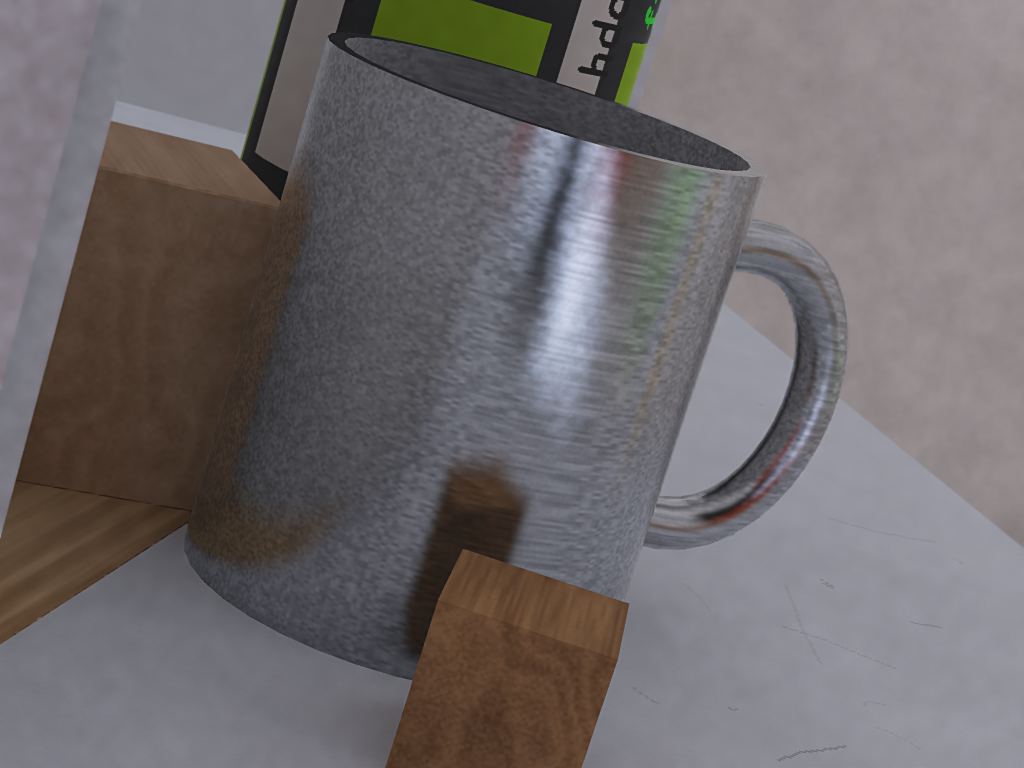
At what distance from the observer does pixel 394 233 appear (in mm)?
358

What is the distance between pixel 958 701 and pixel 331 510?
14.9 centimetres

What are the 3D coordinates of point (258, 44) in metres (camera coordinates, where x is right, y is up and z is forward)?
(-0.104, 0.140, 0.932)

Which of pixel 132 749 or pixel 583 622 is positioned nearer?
pixel 132 749

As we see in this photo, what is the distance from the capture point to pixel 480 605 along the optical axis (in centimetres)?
33.1

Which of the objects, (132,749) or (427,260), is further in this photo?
(427,260)

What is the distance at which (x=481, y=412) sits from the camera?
0.359 m

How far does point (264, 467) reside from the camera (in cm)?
37.4

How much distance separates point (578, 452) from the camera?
0.366m

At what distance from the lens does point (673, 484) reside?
1.784 ft

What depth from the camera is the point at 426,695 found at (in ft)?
1.084

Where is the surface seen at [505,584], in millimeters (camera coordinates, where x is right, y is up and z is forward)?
(-1, -30, 343)

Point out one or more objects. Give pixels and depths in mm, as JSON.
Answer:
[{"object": "block", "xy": [150, 320], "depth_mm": 402}]

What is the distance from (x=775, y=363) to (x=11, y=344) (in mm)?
564

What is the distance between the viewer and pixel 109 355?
40.1 centimetres

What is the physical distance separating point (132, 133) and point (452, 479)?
11.2 centimetres

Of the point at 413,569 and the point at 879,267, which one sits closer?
the point at 413,569

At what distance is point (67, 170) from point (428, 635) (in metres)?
0.154
